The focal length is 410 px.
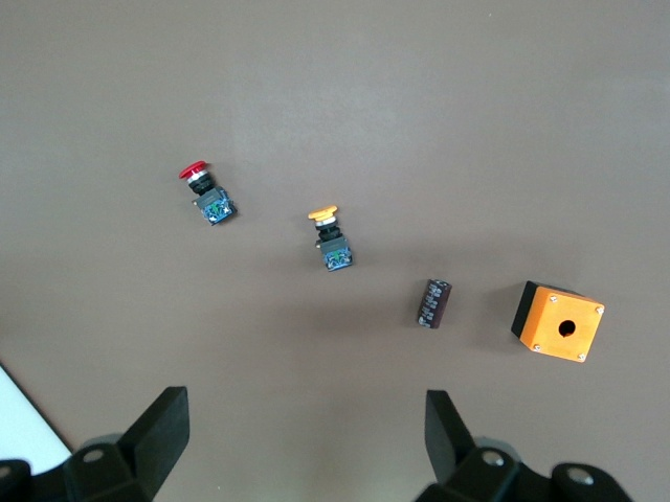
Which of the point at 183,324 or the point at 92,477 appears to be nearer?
the point at 92,477

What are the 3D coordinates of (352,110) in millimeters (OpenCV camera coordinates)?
(18, -180, 510)

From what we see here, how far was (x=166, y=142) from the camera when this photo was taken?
52.3 cm

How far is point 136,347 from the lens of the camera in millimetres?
581

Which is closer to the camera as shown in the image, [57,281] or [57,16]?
[57,16]

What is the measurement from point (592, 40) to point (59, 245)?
2.427 feet

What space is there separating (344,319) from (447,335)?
0.146m

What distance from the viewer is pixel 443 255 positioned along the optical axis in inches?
21.48

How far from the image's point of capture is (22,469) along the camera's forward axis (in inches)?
4.57

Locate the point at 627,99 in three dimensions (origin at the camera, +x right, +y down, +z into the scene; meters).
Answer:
(0.363, -0.191, 0.502)

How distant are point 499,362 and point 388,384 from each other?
16.1 centimetres

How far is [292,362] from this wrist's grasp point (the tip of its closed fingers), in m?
0.432

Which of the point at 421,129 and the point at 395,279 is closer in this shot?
the point at 421,129

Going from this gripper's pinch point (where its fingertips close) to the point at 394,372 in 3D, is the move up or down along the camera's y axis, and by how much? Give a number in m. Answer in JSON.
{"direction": "down", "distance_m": 0.113}

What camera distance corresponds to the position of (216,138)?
520 millimetres

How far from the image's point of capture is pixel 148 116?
1.694 feet

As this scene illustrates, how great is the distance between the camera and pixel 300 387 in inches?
23.19

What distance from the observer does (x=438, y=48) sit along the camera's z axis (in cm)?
49.4

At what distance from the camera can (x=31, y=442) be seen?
0.604 metres

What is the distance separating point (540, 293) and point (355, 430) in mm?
327

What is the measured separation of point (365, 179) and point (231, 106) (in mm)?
194

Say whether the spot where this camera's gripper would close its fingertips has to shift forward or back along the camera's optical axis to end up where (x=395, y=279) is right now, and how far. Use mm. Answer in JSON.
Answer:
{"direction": "forward", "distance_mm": 390}

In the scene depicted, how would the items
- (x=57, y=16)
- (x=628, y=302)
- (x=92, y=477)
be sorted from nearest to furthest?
(x=92, y=477), (x=57, y=16), (x=628, y=302)

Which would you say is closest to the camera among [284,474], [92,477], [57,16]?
[92,477]

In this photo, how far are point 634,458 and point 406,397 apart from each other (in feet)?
1.172

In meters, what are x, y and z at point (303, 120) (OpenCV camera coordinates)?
(-0.044, -0.168, 0.514)

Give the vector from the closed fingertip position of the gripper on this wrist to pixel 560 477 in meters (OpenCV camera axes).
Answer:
(0.064, -0.006, -0.067)
